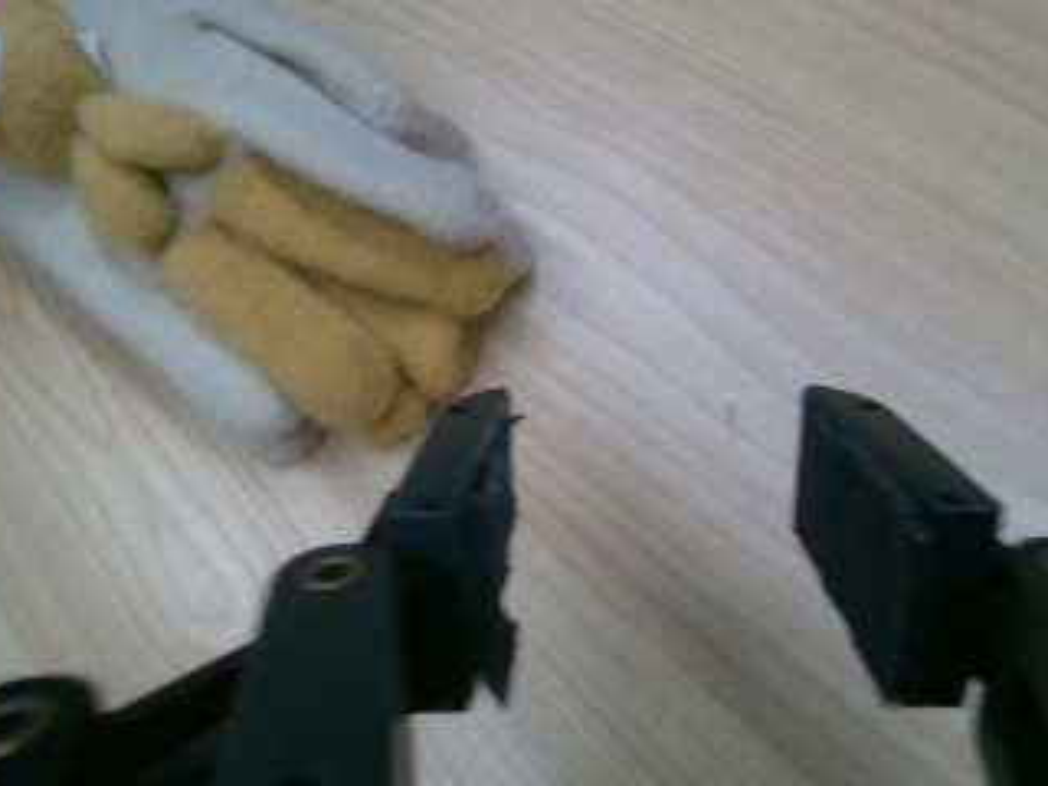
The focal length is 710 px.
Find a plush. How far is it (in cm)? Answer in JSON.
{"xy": [211, 145], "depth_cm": 15.4}
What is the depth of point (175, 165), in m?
0.15
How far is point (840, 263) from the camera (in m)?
0.17
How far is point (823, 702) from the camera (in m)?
0.13
